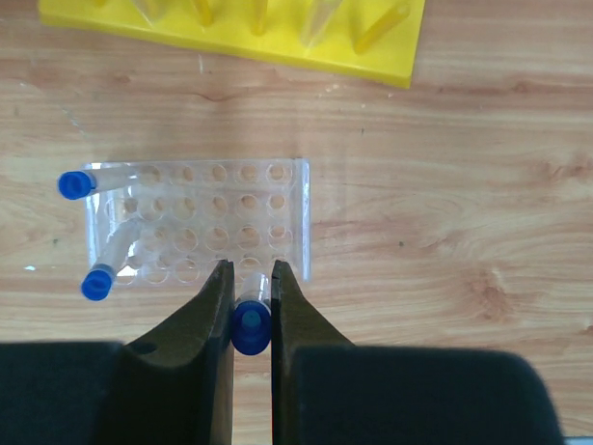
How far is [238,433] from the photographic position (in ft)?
0.985

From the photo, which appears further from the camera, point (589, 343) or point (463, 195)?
point (589, 343)

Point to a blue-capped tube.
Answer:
(252, 322)

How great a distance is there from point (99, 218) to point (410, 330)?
9.01 inches

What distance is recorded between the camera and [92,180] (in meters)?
0.190

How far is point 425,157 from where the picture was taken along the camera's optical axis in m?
0.284

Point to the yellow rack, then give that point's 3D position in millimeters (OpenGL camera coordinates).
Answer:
(371, 69), at (46, 95, -259)

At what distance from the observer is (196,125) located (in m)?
0.266

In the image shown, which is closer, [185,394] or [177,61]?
[185,394]

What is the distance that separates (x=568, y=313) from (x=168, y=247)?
0.954 feet

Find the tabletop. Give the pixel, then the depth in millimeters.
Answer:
(486,210), 294 millimeters

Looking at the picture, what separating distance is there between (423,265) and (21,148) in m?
0.281

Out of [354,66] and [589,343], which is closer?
[354,66]

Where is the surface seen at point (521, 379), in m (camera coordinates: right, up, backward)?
(0.018, -0.012, -0.034)

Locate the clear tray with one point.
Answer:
(285, 186)

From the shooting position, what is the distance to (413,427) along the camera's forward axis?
0.030m

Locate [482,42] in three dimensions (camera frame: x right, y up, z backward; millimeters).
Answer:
(122, 118, -277)

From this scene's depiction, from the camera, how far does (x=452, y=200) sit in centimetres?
29.1

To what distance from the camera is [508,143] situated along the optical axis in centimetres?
28.9

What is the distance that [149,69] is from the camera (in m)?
0.258

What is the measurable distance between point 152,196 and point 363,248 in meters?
0.147
